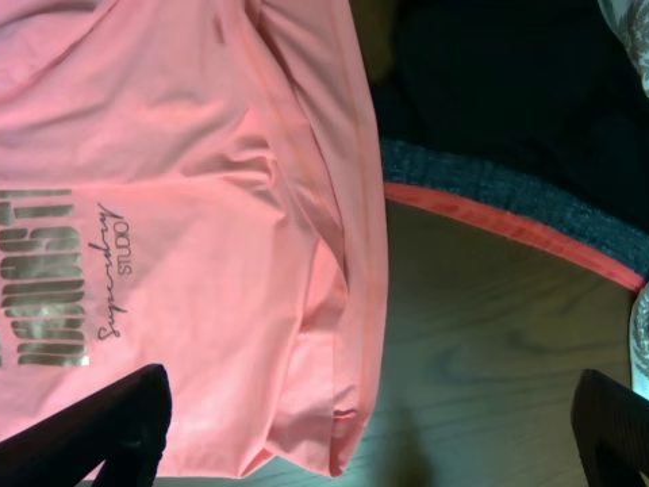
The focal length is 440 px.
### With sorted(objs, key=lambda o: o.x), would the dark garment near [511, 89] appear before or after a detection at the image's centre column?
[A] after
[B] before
A

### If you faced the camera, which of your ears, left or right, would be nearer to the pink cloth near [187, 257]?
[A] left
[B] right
B

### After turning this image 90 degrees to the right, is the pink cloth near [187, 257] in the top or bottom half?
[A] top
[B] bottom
A

